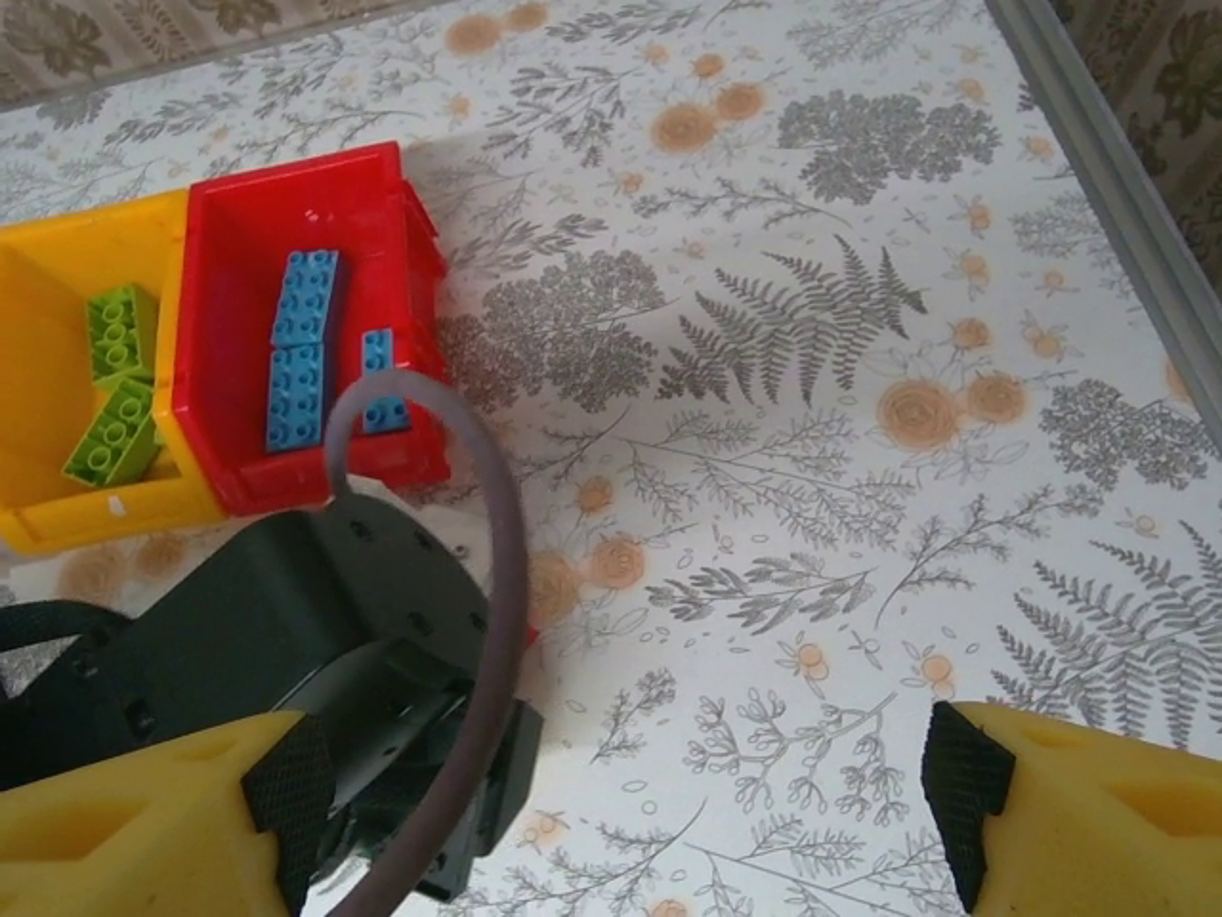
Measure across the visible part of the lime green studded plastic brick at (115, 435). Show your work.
Physical size ≈ 4.1 cm
Opposite edges: (94, 422), (152, 458)
Size in the image = sqrt((152 - 94)^2 + (458 - 422)^2) = 68 px
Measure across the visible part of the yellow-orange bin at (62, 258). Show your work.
Physical size ≈ 18.1 cm
Opposite edges: (78, 214), (113, 537)
Size in the image = sqrt((113 - 78)^2 + (537 - 214)^2) = 325 px
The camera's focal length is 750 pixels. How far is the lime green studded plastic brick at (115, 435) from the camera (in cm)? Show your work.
Depth = focal length * physical size / size in the image = 750 * 4.1 / 68 = 45.2 cm
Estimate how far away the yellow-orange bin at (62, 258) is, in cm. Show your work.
Depth = focal length * physical size / size in the image = 750 * 18.1 / 325 = 41.8 cm
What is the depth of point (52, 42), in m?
0.563
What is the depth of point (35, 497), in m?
0.400
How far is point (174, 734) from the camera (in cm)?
14.5
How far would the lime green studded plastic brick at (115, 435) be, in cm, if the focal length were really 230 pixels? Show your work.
Depth = focal length * physical size / size in the image = 230 * 4.1 / 68 = 13.9 cm
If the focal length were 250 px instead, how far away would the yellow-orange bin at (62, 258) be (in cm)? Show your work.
Depth = focal length * physical size / size in the image = 250 * 18.1 / 325 = 13.9 cm
